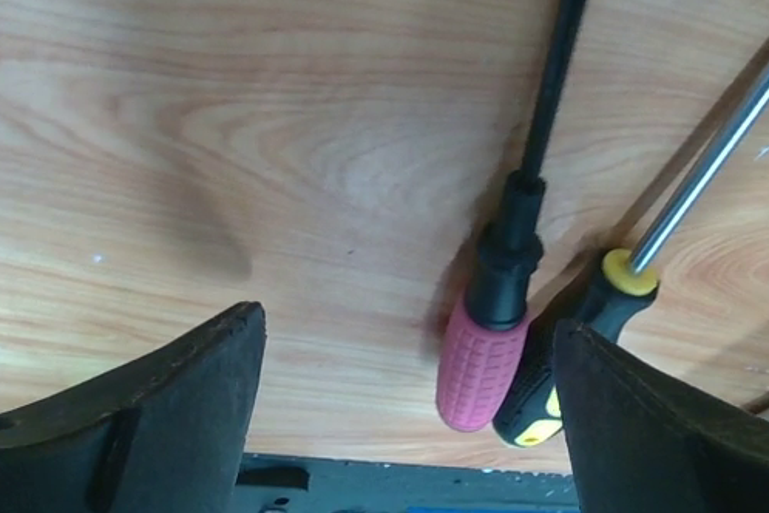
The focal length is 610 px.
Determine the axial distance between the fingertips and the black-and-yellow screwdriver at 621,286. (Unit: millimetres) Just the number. 8
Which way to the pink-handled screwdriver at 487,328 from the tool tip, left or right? right
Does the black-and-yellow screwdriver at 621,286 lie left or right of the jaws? right
